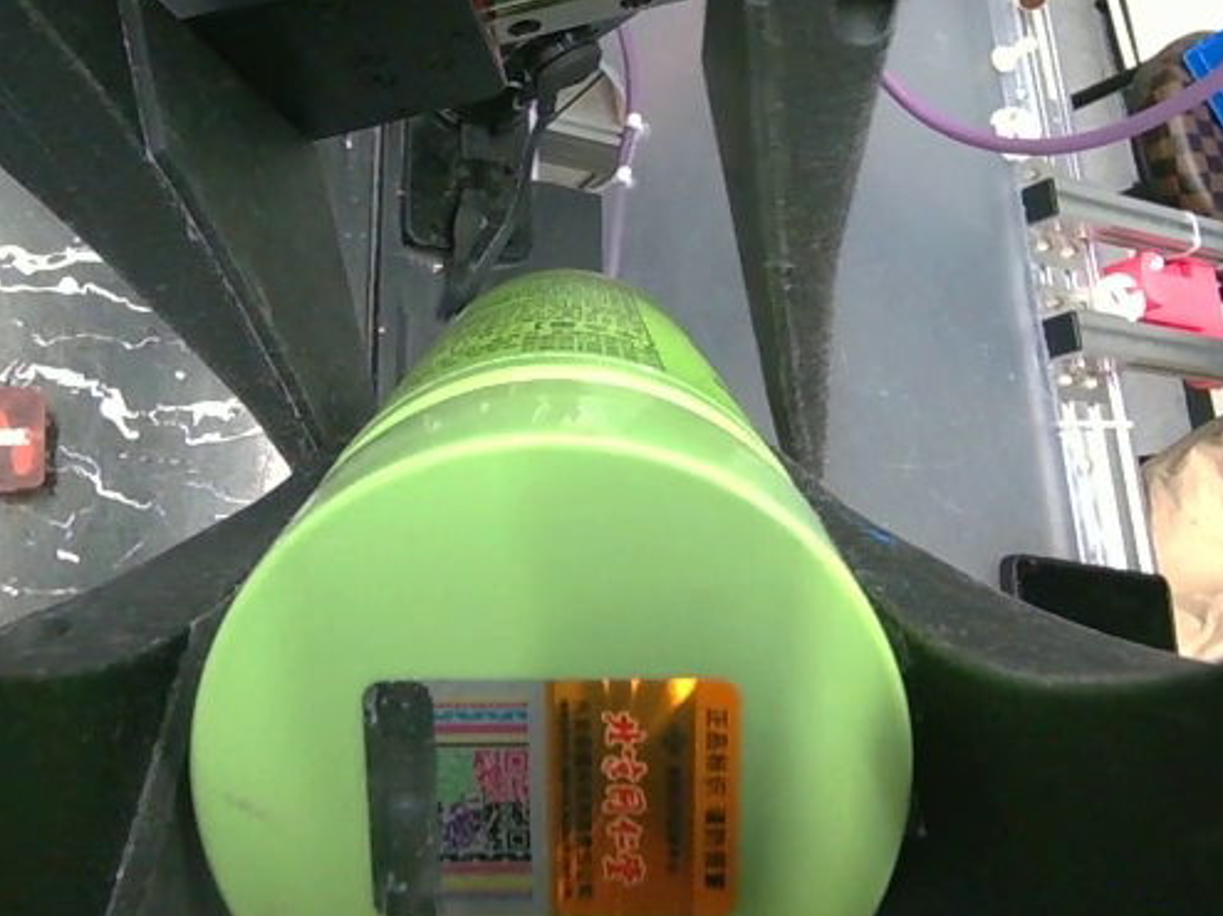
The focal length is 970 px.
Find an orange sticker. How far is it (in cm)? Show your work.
Location: (644, 753)
Opposite edges: (550, 798), (736, 798)
Size in pixels = 736 − 550 = 186 px
Actual size ≈ 1.3 cm
Distance from the camera = focal length × actual size ÷ size in pixels = 970 × 1.3 ÷ 186 = 6.8 cm
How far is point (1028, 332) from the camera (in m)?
0.717
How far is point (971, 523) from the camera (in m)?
0.637
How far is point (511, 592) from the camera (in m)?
0.064
